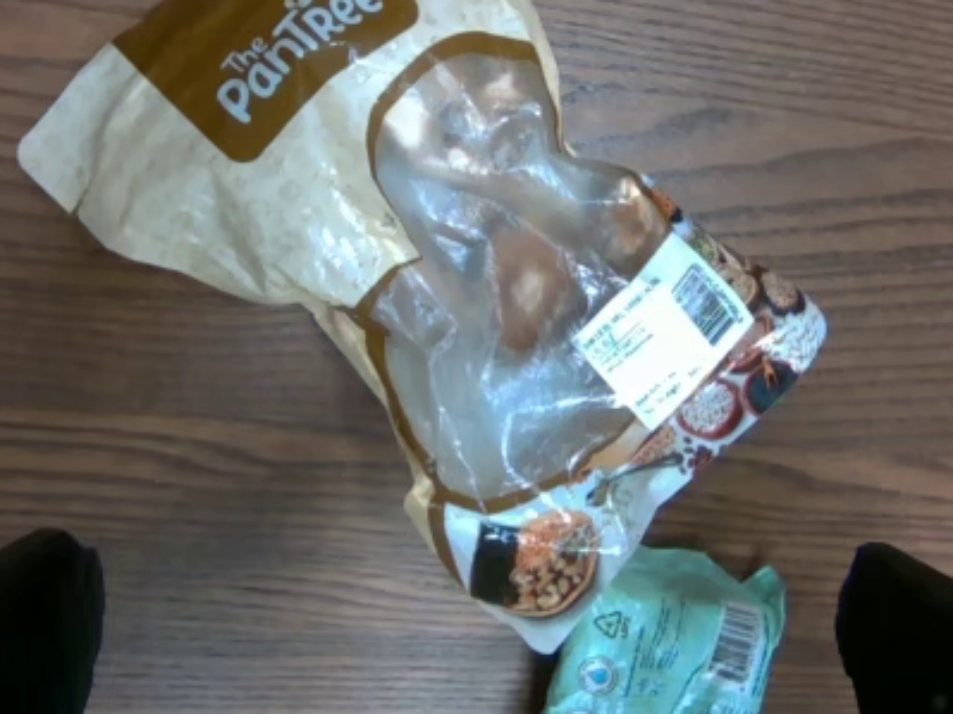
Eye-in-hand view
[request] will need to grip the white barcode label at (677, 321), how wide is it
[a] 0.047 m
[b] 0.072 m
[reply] a
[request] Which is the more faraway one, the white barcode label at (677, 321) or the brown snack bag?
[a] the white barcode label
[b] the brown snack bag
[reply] a
